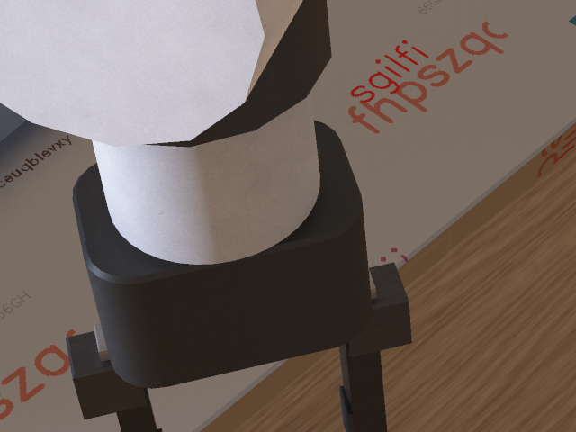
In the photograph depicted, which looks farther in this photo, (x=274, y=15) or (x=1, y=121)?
(x=1, y=121)

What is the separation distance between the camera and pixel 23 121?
1.096 metres

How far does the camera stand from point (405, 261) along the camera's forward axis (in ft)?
3.369

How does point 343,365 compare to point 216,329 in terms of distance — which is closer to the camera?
point 216,329

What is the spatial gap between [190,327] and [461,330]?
1.512 m

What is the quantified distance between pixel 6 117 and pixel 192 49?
2.232 feet

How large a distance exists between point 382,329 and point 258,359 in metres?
0.054

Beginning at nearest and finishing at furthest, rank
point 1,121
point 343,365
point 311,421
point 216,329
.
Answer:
point 216,329, point 343,365, point 1,121, point 311,421

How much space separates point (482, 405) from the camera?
195.7cm

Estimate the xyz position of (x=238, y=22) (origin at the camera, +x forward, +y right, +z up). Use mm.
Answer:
(403, -11, 45)

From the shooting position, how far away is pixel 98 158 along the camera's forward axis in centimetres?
51.2

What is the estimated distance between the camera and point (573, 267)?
2094mm

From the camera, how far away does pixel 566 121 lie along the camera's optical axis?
3.625 ft

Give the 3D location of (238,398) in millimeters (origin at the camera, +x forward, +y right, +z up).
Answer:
(959, -27, -101)

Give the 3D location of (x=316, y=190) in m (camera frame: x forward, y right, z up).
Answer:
(0.529, 0.009, 0.008)

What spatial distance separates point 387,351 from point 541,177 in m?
0.347

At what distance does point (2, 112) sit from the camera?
1071 millimetres

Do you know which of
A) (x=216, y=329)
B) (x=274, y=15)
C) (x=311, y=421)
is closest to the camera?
(x=274, y=15)

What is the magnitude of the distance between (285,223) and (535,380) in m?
1.504

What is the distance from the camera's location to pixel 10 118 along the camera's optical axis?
3.548 feet

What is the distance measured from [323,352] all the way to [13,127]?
0.250 metres

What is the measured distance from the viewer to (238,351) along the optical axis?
1.801ft
